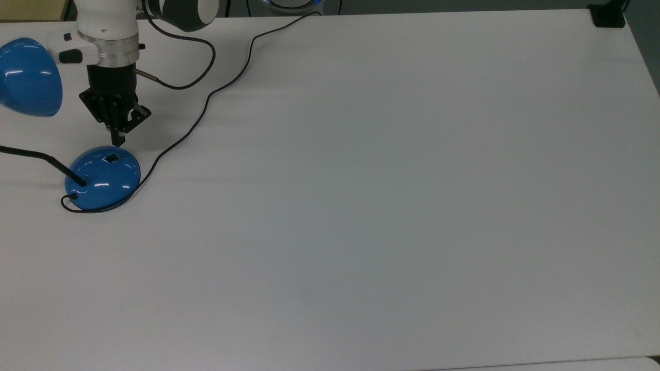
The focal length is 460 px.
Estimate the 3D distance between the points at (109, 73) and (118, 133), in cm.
14.3
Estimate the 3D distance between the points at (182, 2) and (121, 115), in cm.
23.6
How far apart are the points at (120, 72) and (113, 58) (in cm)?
3.3
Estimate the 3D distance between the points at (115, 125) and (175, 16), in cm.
23.8
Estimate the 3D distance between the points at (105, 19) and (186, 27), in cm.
11.7
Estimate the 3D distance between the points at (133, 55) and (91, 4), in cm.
9.9
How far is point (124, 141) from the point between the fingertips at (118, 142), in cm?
1.7
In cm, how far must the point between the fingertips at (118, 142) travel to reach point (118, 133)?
3.1
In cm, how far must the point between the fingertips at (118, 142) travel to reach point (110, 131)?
3.3
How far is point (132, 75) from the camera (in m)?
0.757
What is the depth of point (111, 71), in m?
0.728
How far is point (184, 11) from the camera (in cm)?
69.9
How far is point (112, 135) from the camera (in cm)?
83.8
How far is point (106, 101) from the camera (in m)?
0.789
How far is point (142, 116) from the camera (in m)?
0.790
